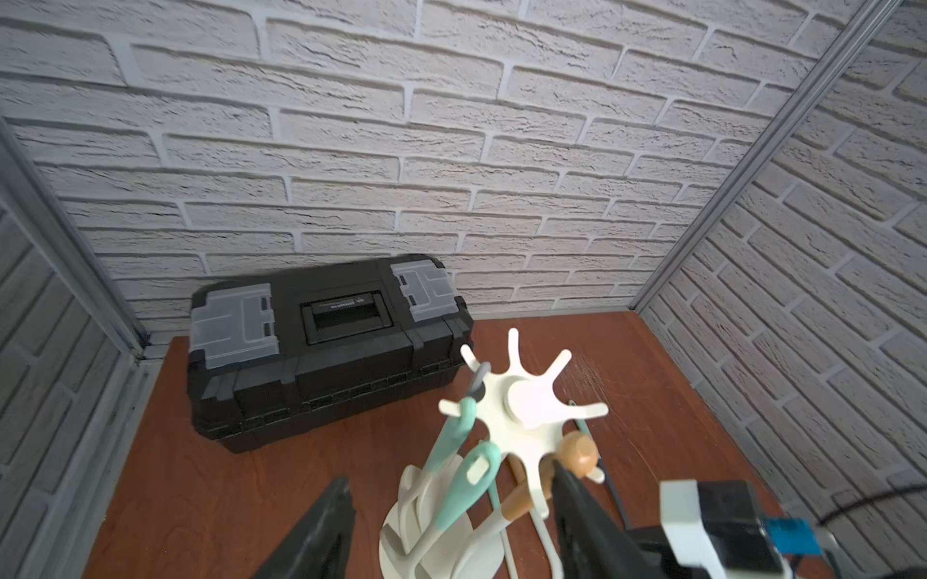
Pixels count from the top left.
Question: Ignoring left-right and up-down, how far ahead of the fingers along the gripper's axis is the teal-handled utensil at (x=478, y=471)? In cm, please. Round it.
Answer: 5

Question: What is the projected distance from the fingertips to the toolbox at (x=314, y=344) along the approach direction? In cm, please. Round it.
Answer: 32

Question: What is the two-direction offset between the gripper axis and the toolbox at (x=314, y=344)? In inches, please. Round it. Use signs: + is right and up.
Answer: [-8, -7]

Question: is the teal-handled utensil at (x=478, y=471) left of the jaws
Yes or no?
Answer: No.

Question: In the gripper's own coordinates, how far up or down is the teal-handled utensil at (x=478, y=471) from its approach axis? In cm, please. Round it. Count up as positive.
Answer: -7

